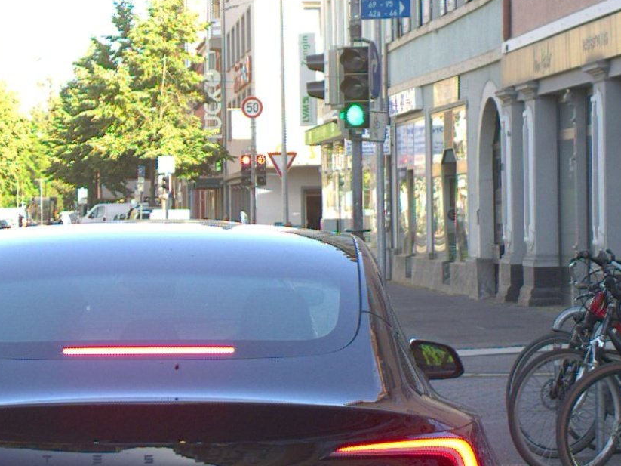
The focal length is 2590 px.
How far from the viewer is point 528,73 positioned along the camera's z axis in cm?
3986

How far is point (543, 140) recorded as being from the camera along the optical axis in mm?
39291

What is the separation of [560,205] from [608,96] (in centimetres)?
268

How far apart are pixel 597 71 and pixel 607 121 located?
85 centimetres

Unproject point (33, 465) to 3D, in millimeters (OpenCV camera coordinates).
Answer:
(-608, 508, 5653)

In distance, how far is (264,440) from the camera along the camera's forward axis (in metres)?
5.73

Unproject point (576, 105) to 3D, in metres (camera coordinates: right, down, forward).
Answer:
(3.82, -1.82, 37.51)

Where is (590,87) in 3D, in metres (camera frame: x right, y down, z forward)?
(3.79, -1.95, 35.36)

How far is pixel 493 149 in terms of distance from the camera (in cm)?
4409

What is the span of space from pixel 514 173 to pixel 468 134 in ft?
37.4

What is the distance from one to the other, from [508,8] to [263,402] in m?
37.1

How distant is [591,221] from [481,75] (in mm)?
7975

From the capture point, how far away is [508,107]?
42657 millimetres

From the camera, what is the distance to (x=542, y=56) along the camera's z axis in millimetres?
38702

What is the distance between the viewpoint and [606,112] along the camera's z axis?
116ft

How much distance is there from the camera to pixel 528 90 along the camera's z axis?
39207 millimetres

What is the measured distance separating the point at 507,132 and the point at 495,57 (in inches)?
52.8

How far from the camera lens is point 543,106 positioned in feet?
129

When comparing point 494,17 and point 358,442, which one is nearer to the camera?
point 358,442
